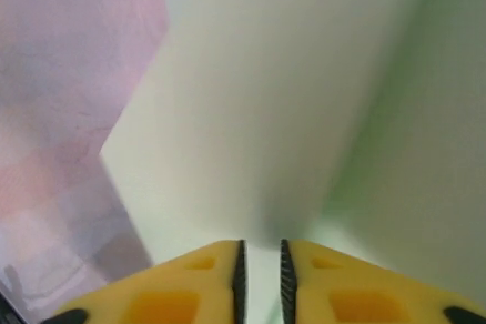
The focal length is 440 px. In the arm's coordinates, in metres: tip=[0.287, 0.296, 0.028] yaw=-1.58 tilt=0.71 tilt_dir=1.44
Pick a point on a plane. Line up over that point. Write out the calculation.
Plane: pixel (406, 52)
Spot straight below the gripper: (312, 220)
Offset right in the picture ≈ 0.019 m
Offset up in the picture ≈ 0.045 m
Picture right, in the arm's axes = (cos(yaw), sin(yaw)) = (cos(-1.58), sin(-1.58)) = (-0.009, -1.000)
Picture up, in the arm's axes = (-sin(yaw), cos(yaw)) = (1.000, -0.009)
Move = offset right · picture right + offset up · picture up = 0.019 · (-0.009, -1.000) + 0.045 · (1.000, -0.009) = (0.045, -0.019) m
Target = tip + move = (0.287, 0.296) + (0.045, -0.019) = (0.332, 0.277) m
Distance to move = √(0.045² + (-0.019)²) = 0.049 m
Lined up before the move (within 0.02 m)? 0.049 ≥ 0.02, so no
